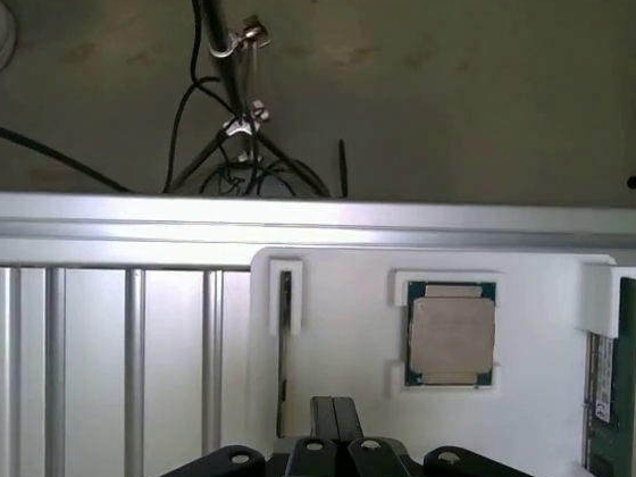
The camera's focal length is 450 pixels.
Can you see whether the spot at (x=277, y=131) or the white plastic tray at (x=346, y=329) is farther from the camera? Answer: the spot at (x=277, y=131)
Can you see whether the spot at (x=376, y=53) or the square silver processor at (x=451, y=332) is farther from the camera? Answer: the spot at (x=376, y=53)
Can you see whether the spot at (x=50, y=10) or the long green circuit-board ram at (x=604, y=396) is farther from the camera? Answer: the spot at (x=50, y=10)
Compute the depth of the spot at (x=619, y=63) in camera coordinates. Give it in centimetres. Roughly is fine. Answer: roughly 120cm
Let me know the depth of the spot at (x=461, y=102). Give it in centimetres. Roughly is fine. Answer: roughly 113cm
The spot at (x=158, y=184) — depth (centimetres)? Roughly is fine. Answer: roughly 102cm
